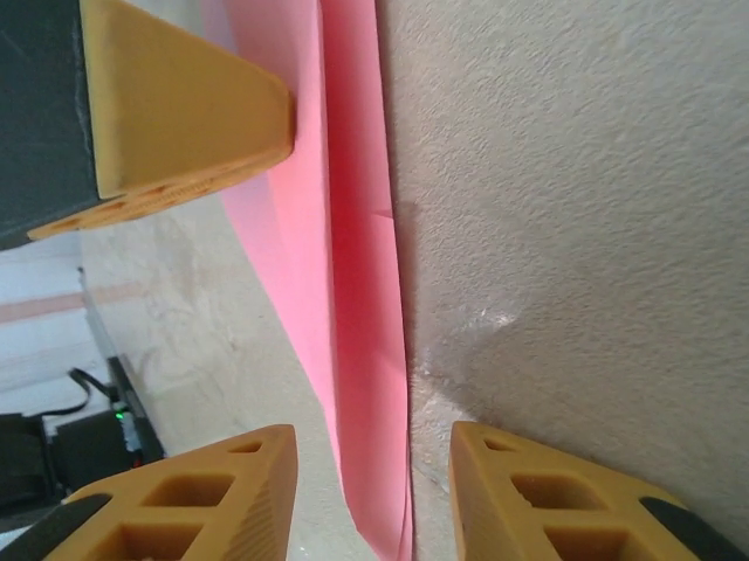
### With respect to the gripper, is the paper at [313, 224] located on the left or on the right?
left

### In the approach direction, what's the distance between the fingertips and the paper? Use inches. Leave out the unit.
1.7

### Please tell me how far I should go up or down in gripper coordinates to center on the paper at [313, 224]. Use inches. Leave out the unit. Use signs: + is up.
1.2

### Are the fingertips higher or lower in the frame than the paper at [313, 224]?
lower

